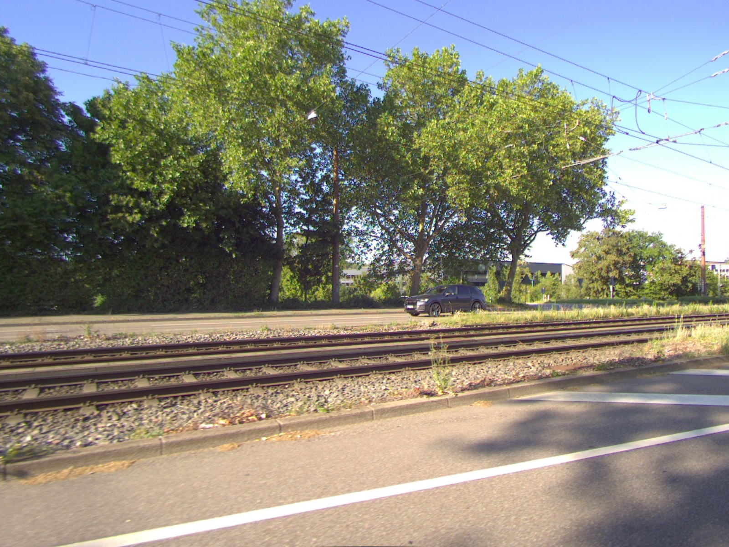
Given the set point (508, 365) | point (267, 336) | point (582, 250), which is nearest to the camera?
point (508, 365)

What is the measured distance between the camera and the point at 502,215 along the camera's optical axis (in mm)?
46449

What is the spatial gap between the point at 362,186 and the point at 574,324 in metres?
19.3

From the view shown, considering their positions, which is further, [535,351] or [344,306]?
[344,306]

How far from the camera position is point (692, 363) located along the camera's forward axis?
8.01 meters

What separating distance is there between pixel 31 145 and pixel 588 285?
72.7 m

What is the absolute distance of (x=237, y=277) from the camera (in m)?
27.4

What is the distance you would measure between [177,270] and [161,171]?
18.4 feet

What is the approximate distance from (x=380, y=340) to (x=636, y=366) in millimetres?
5106

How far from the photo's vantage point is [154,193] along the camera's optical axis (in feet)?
77.4

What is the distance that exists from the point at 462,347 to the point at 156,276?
66.0 ft

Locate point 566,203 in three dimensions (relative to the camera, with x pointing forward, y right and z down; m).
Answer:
(44.91, 20.37, -6.74)

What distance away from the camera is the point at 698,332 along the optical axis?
10.2 meters

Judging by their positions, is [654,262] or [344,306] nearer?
[344,306]

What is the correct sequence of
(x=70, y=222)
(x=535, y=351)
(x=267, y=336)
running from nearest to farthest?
(x=535, y=351), (x=267, y=336), (x=70, y=222)

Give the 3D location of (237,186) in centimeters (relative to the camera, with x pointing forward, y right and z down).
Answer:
(2286, -641, -424)

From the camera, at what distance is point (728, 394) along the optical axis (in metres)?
5.87

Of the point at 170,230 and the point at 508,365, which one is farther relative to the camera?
the point at 170,230

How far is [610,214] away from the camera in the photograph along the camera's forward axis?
37.2 meters

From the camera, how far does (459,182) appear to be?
2739cm

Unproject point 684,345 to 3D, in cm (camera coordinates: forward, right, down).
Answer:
(942, 681, 146)

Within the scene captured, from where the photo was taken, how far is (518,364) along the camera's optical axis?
7610mm

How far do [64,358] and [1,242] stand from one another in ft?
58.7
